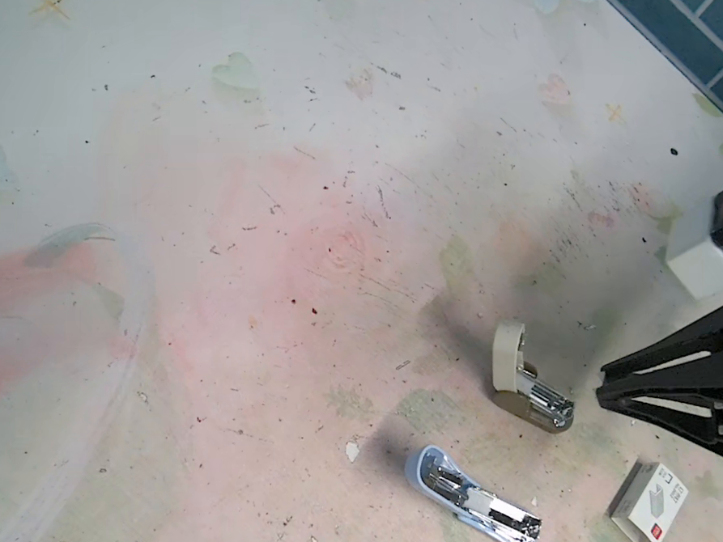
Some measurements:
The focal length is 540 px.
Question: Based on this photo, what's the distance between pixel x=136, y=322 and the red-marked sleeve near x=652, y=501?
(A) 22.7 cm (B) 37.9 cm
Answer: B

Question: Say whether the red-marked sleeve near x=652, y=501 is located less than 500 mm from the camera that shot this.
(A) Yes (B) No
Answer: A

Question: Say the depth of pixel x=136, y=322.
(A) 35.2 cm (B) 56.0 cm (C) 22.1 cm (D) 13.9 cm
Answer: A

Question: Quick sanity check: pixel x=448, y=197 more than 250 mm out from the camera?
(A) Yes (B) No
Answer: A

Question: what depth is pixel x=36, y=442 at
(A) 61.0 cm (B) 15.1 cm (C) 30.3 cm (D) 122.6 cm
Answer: C

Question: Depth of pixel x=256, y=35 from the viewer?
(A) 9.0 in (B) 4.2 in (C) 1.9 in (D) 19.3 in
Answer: D

